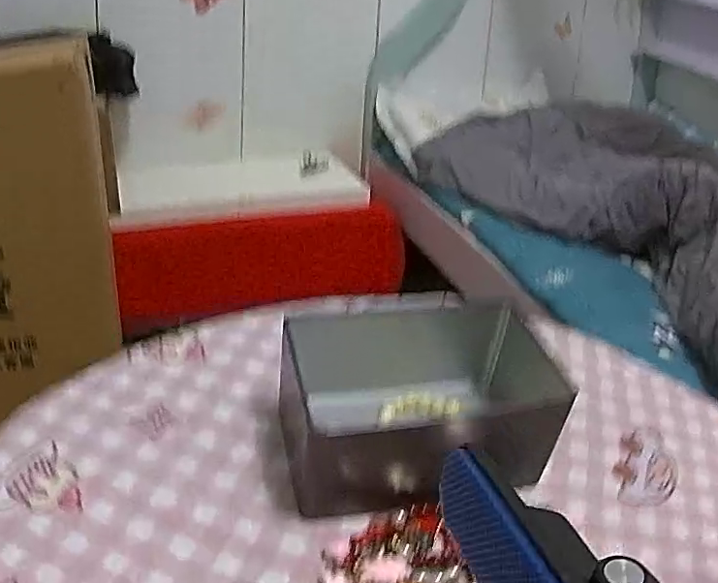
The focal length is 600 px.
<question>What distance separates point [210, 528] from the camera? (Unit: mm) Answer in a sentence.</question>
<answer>The z-distance from the camera to point [210, 528] is 276 mm.</answer>
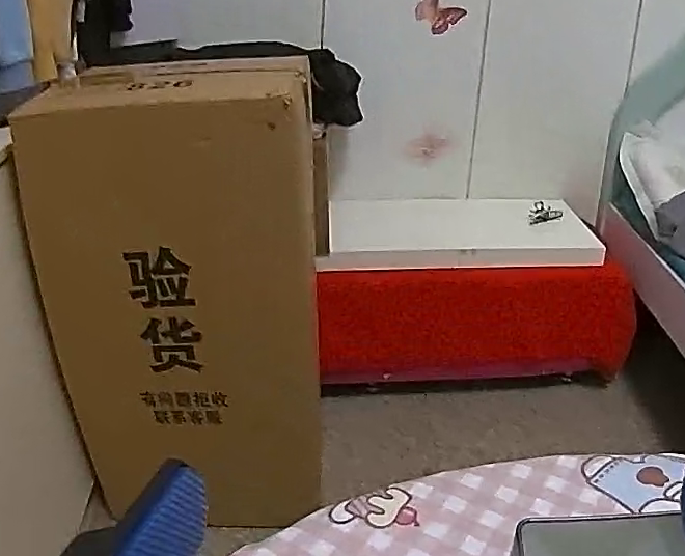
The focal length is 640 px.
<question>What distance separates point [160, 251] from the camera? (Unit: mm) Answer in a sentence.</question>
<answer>The z-distance from the camera to point [160, 251] is 916 mm.</answer>
